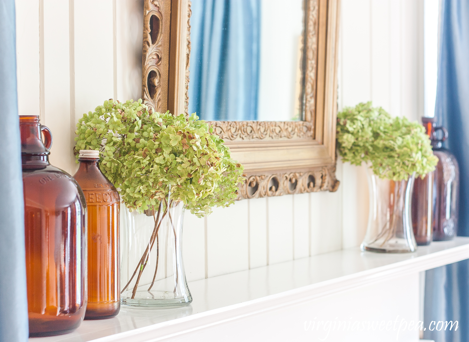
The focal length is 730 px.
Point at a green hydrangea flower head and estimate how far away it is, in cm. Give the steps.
Location: (160, 156)
Edge pixels: (77, 124), (236, 188)
Span in pixels = √((236 − 77)² + (188 − 124)²) = 171 px
Real span ≈ 22.9 cm
Depth = focal length × real span ÷ span in pixels = 730 × 22.9 ÷ 171 = 97.8 cm
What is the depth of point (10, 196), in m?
0.806
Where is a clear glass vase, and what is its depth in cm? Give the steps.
Location: (153, 257)
Edge pixels: (152, 306), (155, 206)
Span in pixels = √((155 − 152)² + (306 − 206)²) = 100 px
Real span ≈ 13.9 cm
Depth = focal length × real span ÷ span in pixels = 730 × 13.9 ÷ 100 = 101.5 cm
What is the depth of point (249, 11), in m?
1.240
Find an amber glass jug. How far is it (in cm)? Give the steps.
Location: (51, 237)
Edge pixels: (36, 115), (62, 332)
Span in pixels = √((62 − 36)² + (332 − 115)²) = 219 px
Real span ≈ 26.4 cm
Depth = focal length × real span ÷ span in pixels = 730 × 26.4 ÷ 219 = 88.0 cm
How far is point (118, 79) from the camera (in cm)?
107.4
